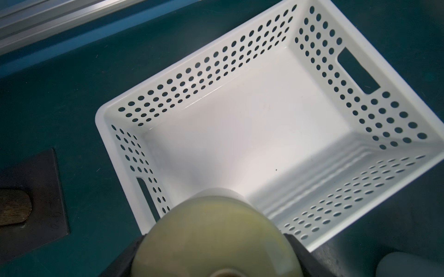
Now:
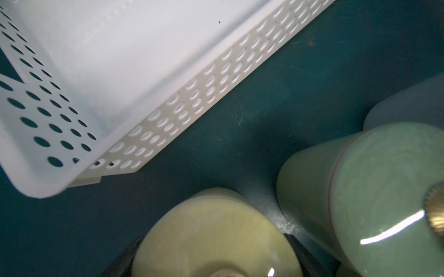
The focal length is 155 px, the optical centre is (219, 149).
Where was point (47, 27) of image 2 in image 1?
[163, 153]
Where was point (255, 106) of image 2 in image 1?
hidden
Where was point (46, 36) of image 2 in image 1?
[162, 159]
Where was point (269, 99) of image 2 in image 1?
hidden
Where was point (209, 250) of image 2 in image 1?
moved
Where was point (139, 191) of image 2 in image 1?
out of view
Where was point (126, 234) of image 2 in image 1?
out of view
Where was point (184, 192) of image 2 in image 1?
out of view
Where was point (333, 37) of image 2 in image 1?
hidden
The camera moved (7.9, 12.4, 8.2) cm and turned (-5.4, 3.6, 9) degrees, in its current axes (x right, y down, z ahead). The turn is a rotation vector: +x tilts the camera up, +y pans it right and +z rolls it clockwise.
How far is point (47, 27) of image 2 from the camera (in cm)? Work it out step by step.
In image 1: (163, 153)
Lens distortion: small, but non-square pixels can throw off triangulation
Depth: about 17.0 cm
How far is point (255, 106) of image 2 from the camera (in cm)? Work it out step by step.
In image 1: hidden, so can't triangulate
Depth: about 16.4 cm
